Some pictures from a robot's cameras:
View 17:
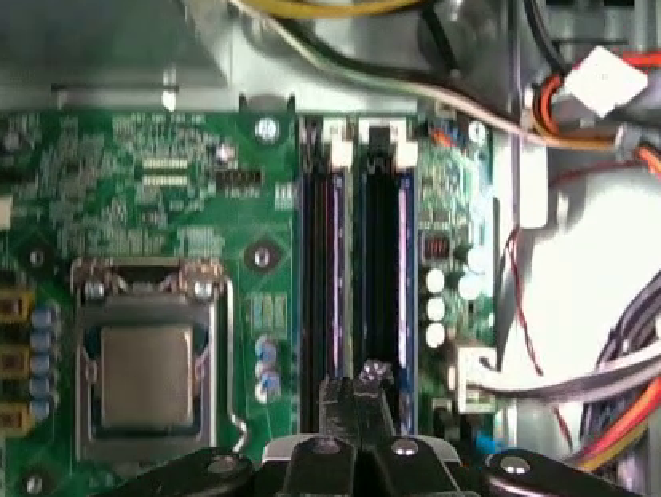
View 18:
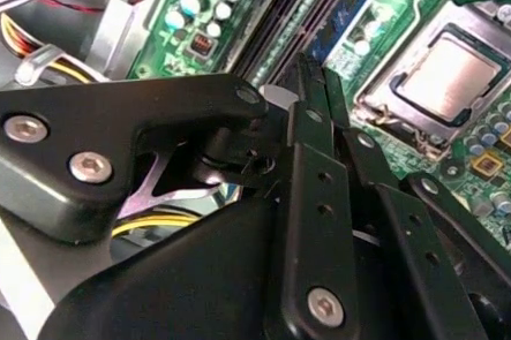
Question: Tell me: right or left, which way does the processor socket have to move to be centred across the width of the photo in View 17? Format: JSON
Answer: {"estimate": "right"}

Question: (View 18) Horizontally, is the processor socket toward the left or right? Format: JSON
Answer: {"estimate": "right"}

